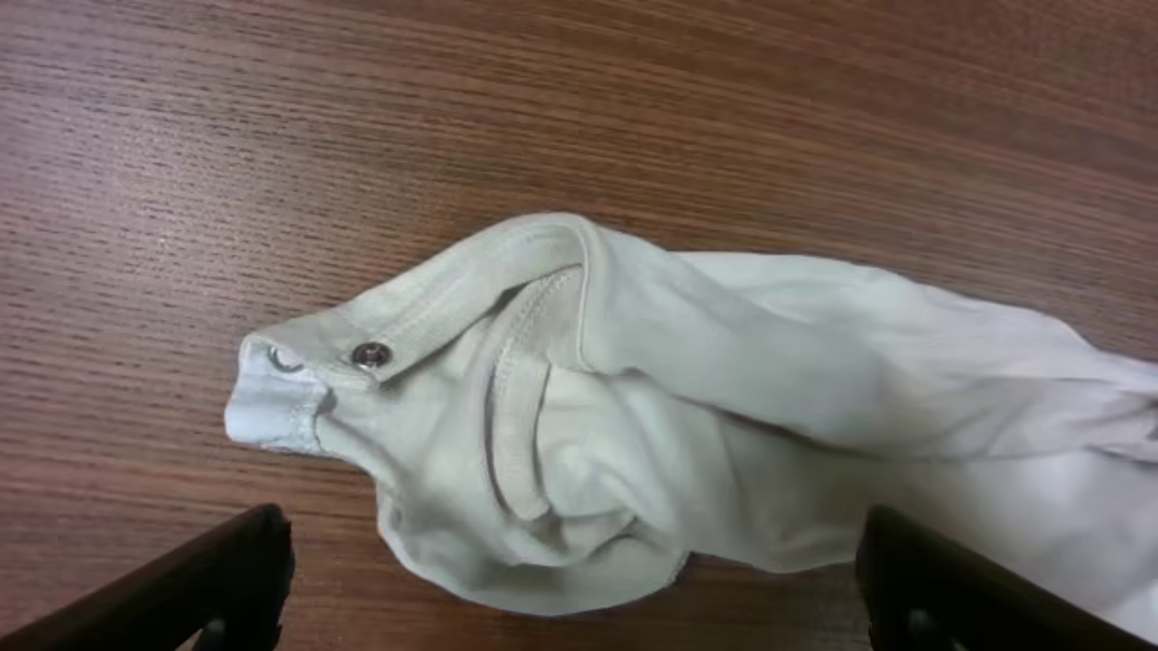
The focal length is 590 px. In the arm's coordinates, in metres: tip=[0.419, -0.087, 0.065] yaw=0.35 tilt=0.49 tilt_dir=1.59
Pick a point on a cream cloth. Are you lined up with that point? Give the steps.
Cream cloth: pixel (565, 427)
Where the gripper would land: (536, 452)
Error right in the picture ~ 0.008 m
Error up in the picture ~ 0.005 m
Picture right, in the arm's axes = (cos(yaw), sin(yaw)) = (cos(0.35), sin(0.35)) = (0.939, 0.343)
Picture up, in the arm's axes = (-sin(yaw), cos(yaw)) = (-0.343, 0.939)
Move = error right * picture right + error up * picture up = 0.008 * (0.939, 0.343) + 0.005 * (-0.343, 0.939) = (0.006, 0.007) m
New position = tip + move = (0.419, -0.087) + (0.006, 0.007) = (0.425, -0.080) m
Distance to move = sqrt(0.006**2 + 0.007**2) = 0.009 m
Lined up (within 0.02 m)? 0.009 < 0.02, so yes
